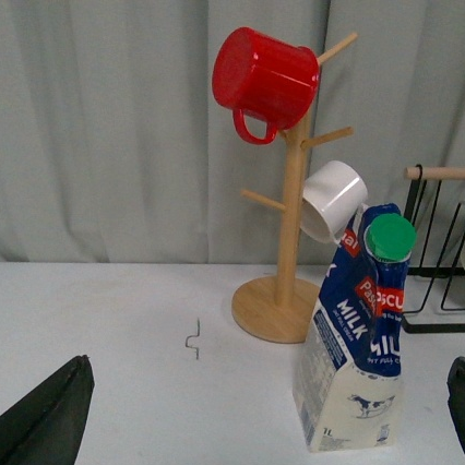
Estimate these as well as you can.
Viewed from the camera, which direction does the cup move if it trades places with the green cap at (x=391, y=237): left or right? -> right
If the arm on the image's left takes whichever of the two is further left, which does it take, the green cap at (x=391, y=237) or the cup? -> the cup
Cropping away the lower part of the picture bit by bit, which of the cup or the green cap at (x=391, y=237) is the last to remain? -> the cup
